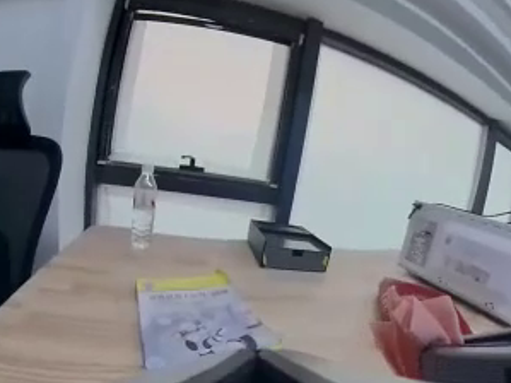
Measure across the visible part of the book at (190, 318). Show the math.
Physical size ≈ 18.2 cm
Opposite edges: (139, 325), (250, 312)
Apparent size = sqrt((250 - 139)^2 + (325 - 312)^2) = 112 px
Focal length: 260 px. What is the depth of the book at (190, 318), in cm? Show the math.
Depth = focal length * physical size / apparent size = 260 * 18.2 / 112 = 42.2 cm
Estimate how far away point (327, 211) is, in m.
1.404
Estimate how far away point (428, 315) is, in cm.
15.8
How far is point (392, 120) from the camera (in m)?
1.398
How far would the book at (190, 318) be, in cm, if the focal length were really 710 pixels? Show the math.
Depth = focal length * physical size / apparent size = 710 * 18.2 / 112 = 115.4 cm
